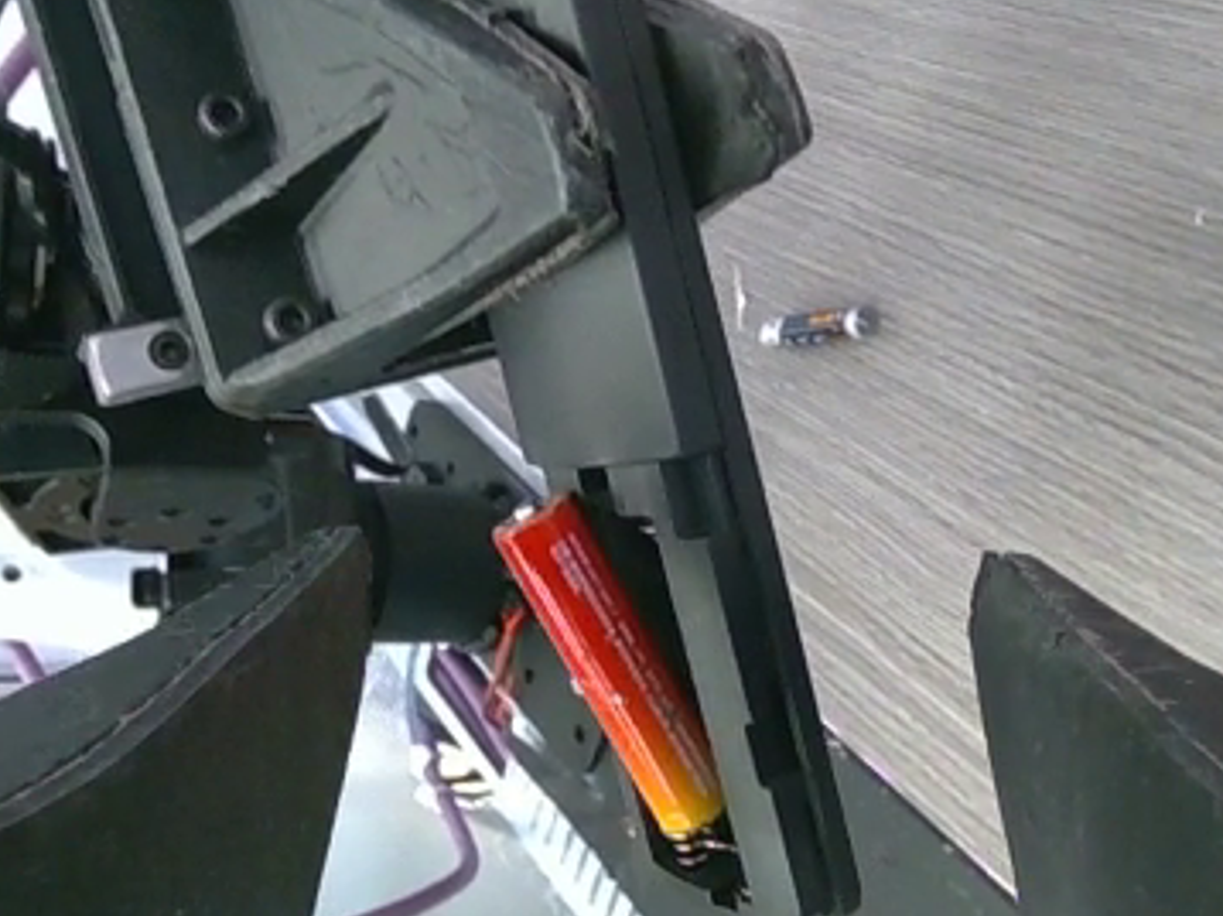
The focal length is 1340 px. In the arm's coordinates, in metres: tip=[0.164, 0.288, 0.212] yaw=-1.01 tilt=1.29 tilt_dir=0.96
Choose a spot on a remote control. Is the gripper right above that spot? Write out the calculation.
Remote control: pixel (623, 240)
Going straight down, the gripper lands at: (666, 570)
Gap right in the image ≈ 0.012 m, ignoring height (the point only appears left of the landing spot because of the viewpoint)
Gap up in the image ≈ 0.033 m
Image right, in the arm's axes = (cos(yaw), sin(yaw)) = (cos(-1.01), sin(-1.01)) = (0.532, -0.847)
Image up, in the arm's axes = (-sin(yaw), cos(yaw)) = (0.847, 0.532)
Move = gap right × image right + gap up × image up = 0.012 × (0.532, -0.847) + 0.033 × (0.847, 0.532) = (0.034, 0.007) m
Goal = tip + move = (0.164, 0.288) + (0.034, 0.007) = (0.198, 0.295) m
Distance to move = √(0.034² + 0.007²) = 0.035 m
Lined up (within 0.02 m)? 0.035 ≥ 0.02, so no
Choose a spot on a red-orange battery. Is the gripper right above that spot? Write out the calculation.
Red-orange battery: pixel (609, 678)
Going straight down, the gripper lands at: (666, 570)
Gap right in the image ≈ -0.011 m
Gap up in the image ≈ -0.011 m
Image right, in the arm's axes = (cos(yaw), sin(yaw)) = (cos(-1.01), sin(-1.01)) = (0.532, -0.847)
Image up, in the arm's axes = (-sin(yaw), cos(yaw)) = (0.847, 0.532)
Move = gap right × image right + gap up × image up = -0.011 × (0.532, -0.847) + (-0.011) × (0.847, 0.532) = (-0.015, 0.003) m
Goal = tip + move = (0.164, 0.288) + (-0.015, 0.003) = (0.149, 0.291) m
Distance to move = √((-0.015)² + 0.003²) = 0.015 m
Lined up (within 0.02 m)? 0.015 < 0.02, so yes
